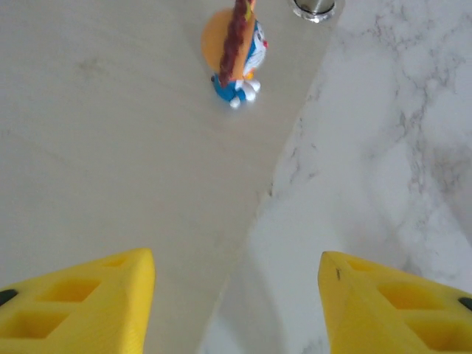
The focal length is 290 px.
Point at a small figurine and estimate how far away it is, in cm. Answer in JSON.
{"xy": [233, 40], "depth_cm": 11.1}
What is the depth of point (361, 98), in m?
0.24
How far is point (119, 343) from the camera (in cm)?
7.0
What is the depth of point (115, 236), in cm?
11.9
